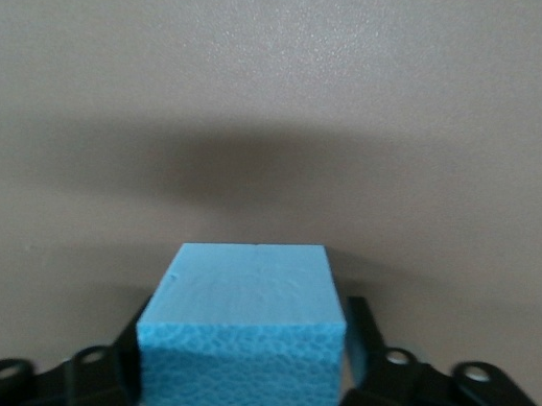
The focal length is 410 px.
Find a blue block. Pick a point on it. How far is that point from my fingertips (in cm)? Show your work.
Where the fingertips would meet: at (257, 312), depth ≈ 16.4 cm
Blue block: at (241, 325), depth ≈ 10.9 cm
Forward = object depth - fingertip depth = 10.9 - 16.4 = -5.5 cm
Right of the fingertips ≈ -0.1 cm
Down from the fingertips ≈ -1.7 cm
Straight-line distance = √(forward² + right² + down²) = √((-5.5)² + (-0.1)² + (-1.7)²) = 5.8 cm
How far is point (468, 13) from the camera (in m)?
0.147
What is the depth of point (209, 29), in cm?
14.7
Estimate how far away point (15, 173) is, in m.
0.157
